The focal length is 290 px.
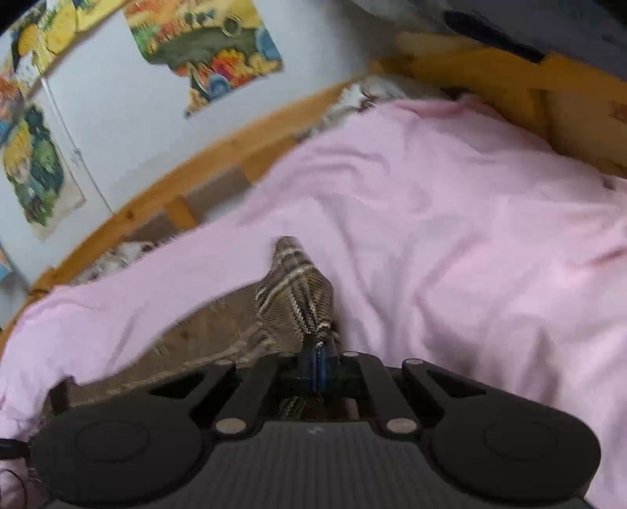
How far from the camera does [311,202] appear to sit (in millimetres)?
354

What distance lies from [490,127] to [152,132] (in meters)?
0.64

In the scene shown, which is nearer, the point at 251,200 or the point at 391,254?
the point at 391,254

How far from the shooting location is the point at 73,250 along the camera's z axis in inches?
22.11

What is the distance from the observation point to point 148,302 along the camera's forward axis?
43.1 cm

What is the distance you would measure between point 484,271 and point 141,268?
0.59 m

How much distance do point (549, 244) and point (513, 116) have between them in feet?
0.66

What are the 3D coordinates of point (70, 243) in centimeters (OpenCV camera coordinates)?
(-71.0, -8.6, 60.7)

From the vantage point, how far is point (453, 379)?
0.07 meters

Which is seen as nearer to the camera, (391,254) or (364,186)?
(391,254)

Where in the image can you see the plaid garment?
(294, 290)

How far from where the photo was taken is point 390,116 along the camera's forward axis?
11.33 inches

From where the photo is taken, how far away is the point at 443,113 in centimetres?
26.8

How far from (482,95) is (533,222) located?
0.755 feet

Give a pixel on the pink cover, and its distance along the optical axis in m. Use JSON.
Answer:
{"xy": [451, 219], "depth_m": 0.182}

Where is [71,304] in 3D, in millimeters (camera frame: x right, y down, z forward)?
(-521, 65, 448)

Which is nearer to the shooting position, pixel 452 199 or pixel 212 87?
pixel 452 199

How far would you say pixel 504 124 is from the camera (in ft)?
0.74

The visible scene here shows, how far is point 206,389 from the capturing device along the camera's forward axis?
6.9 cm
